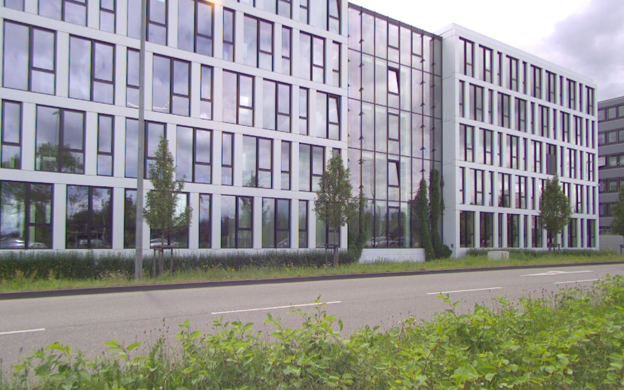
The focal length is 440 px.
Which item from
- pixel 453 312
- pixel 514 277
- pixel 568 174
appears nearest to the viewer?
pixel 453 312

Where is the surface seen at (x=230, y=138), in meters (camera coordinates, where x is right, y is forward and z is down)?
(-4.77, 25.52, -3.18)

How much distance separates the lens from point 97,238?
24.6 m

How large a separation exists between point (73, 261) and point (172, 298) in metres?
12.9

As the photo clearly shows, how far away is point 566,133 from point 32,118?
49.7m

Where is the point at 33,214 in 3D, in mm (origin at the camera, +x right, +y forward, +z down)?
(-12891, 19197, 829)

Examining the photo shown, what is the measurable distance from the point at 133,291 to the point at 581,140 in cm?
5378

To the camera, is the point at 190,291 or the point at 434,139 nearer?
the point at 190,291

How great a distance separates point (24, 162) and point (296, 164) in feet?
50.1

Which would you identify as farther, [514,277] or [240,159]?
[240,159]

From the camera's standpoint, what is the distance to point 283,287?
35.6 feet

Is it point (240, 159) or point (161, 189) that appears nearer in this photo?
point (161, 189)

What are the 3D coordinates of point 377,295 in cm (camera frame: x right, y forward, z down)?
(145, 989, 217)

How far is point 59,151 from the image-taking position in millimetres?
20125

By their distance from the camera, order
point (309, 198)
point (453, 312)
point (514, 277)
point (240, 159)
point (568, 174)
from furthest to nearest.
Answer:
point (568, 174) → point (309, 198) → point (240, 159) → point (514, 277) → point (453, 312)

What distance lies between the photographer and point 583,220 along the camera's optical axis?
5059 centimetres

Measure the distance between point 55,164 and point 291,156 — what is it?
44.5 ft

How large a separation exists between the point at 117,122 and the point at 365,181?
76.2ft

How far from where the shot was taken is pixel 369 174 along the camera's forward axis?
39422 mm

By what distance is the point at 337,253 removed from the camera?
2819 centimetres

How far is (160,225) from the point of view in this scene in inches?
724

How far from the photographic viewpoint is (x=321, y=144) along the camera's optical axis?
1160 inches

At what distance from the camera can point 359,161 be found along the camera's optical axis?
33.0 metres
